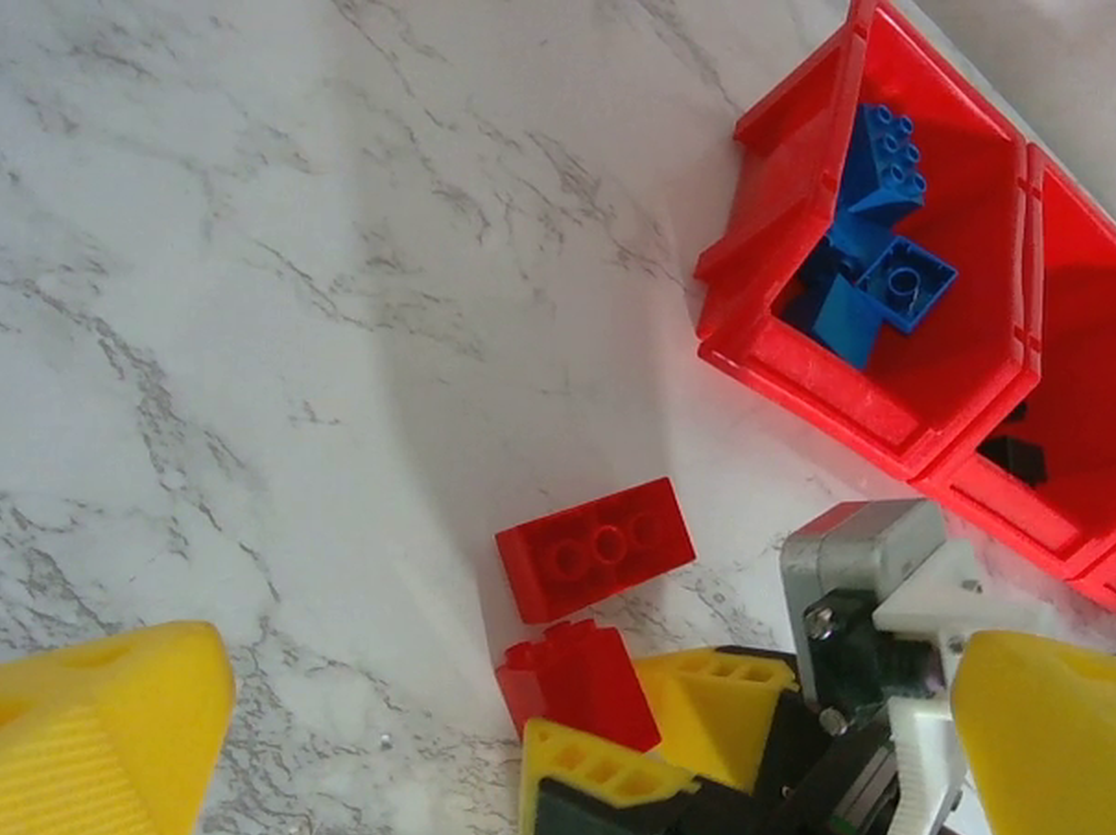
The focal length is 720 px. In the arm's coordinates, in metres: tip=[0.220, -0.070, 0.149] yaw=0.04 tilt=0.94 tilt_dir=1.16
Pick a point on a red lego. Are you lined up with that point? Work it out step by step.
Red lego: pixel (576, 557)
Going straight down, the gripper lands at: (342, 658)
Gap right in the picture ~ 0.066 m
Gap up in the picture ~ 0.033 m
Picture right, in the arm's axes = (cos(yaw), sin(yaw)) = (cos(0.04), sin(0.04)) = (0.999, 0.040)
Picture up, in the arm's axes = (-sin(yaw), cos(yaw)) = (-0.040, 0.999)
Move = gap right * picture right + gap up * picture up = 0.066 * (0.999, 0.040) + 0.033 * (-0.040, 0.999) = (0.065, 0.036) m
New position = tip + move = (0.220, -0.070) + (0.065, 0.036) = (0.285, -0.034) m
Length of the move = sqrt(0.065**2 + 0.036**2) = 0.074 m
Lined up (within 0.02 m)? 0.074 >= 0.02, so no
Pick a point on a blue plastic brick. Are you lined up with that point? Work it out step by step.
Blue plastic brick: pixel (884, 185)
Going straight down, the gripper lands at: (342, 658)
Gap right in the picture ~ 0.202 m
Gap up in the picture ~ 0.208 m
Picture right, in the arm's axes = (cos(yaw), sin(yaw)) = (cos(0.04), sin(0.04)) = (0.999, 0.040)
Picture up, in the arm's axes = (-sin(yaw), cos(yaw)) = (-0.040, 0.999)
Move = gap right * picture right + gap up * picture up = 0.202 * (0.999, 0.040) + 0.208 * (-0.040, 0.999) = (0.193, 0.216) m
New position = tip + move = (0.220, -0.070) + (0.193, 0.216) = (0.413, 0.146) m
Length of the move = sqrt(0.193**2 + 0.216**2) = 0.290 m
Lined up (within 0.02 m)? 0.290 >= 0.02, so no
